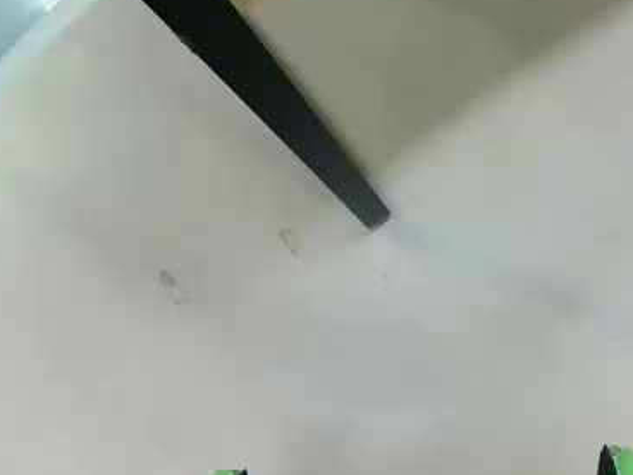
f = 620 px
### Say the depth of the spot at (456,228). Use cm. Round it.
24 cm

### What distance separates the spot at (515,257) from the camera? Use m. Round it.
0.23 m

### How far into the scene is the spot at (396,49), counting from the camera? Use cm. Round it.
27 cm

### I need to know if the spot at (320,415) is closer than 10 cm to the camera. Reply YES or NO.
NO

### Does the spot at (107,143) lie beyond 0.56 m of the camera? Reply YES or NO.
NO

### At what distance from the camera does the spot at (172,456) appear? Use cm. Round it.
26 cm

